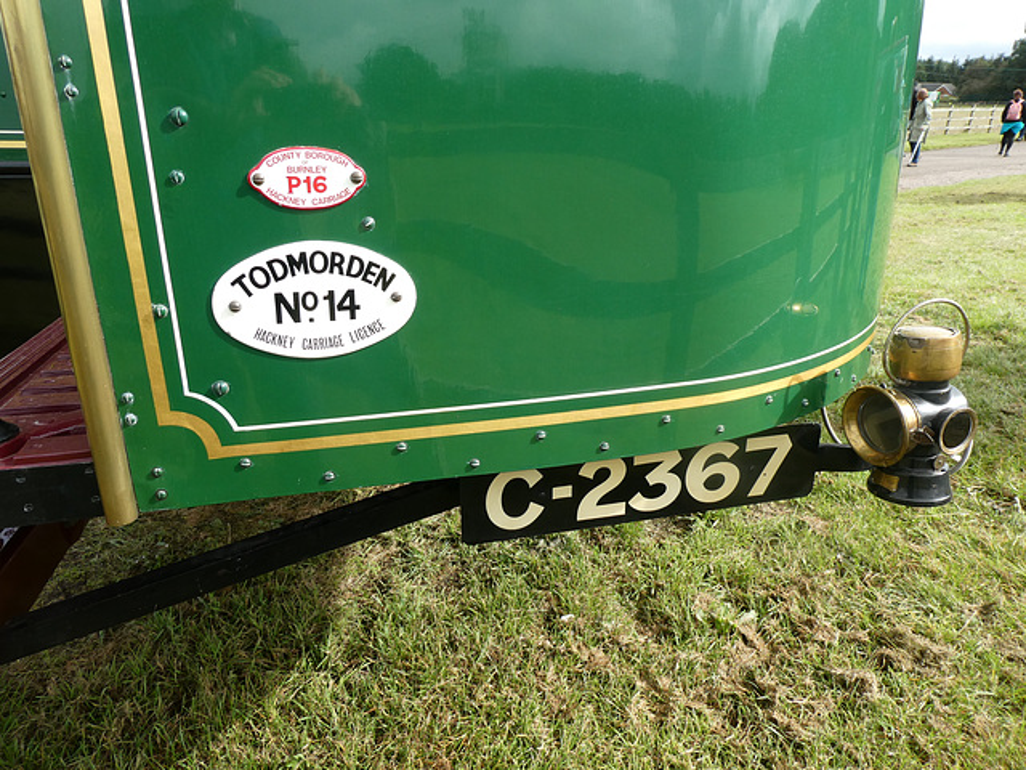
Actual length of the red oval badge, please. In cm, please. Answer in JSON.
=> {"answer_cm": 12.2}
How long is the white oval plaque located at (313, 299), as best you can tell (cm)? Answer in JSON.
=> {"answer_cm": 22.1}
